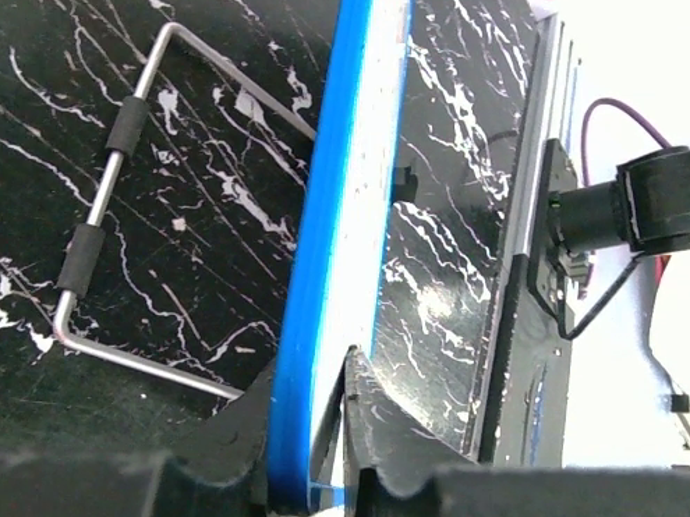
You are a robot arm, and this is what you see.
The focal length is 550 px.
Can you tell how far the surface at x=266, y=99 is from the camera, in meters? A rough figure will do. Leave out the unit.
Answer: 0.29
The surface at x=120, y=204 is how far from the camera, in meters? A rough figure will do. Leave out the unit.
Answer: 0.22
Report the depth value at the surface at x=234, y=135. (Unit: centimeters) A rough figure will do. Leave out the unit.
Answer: 27
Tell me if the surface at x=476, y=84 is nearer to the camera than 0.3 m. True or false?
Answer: False.
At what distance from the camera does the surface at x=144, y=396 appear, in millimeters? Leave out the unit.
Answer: 210
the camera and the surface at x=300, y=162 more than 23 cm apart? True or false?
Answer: True.
